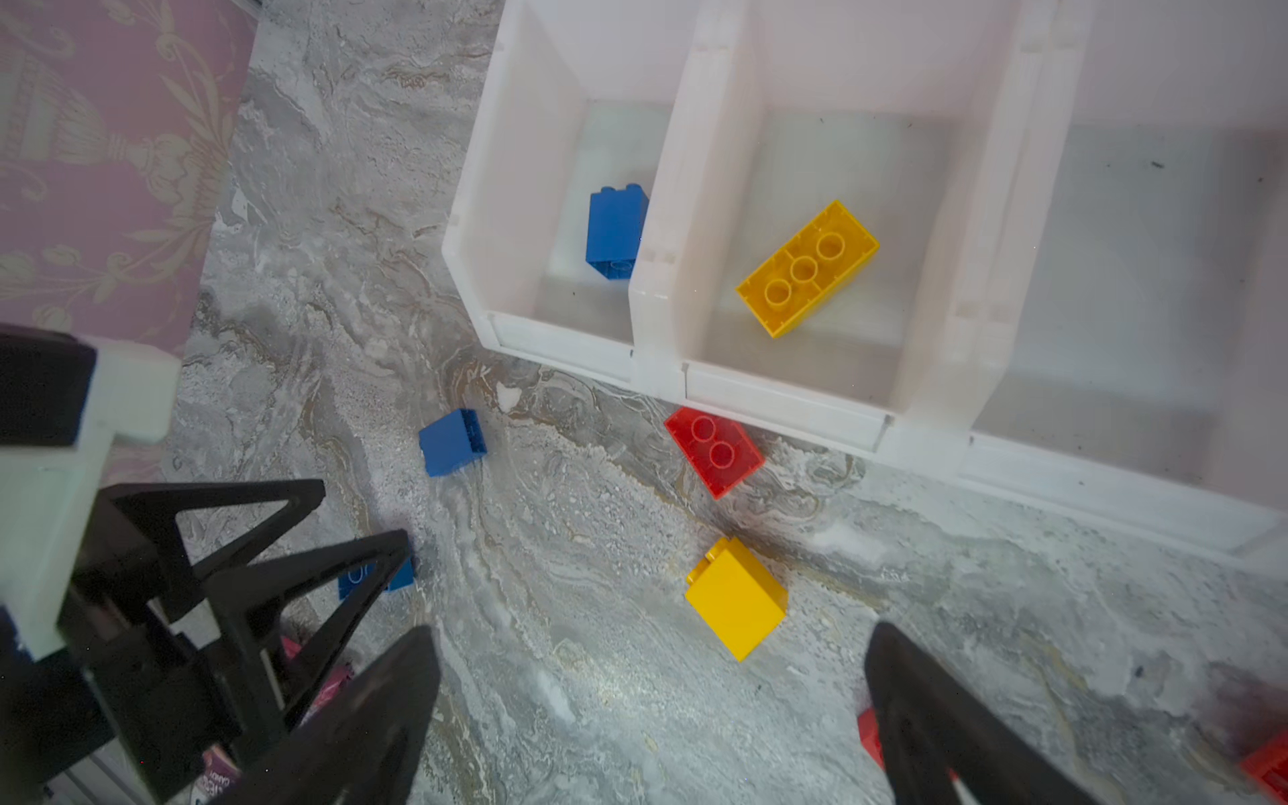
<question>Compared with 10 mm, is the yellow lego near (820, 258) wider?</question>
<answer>yes</answer>
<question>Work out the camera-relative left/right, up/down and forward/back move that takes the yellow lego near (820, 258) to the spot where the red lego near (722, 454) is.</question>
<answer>left by 47 mm, down by 94 mm, forward by 13 mm</answer>
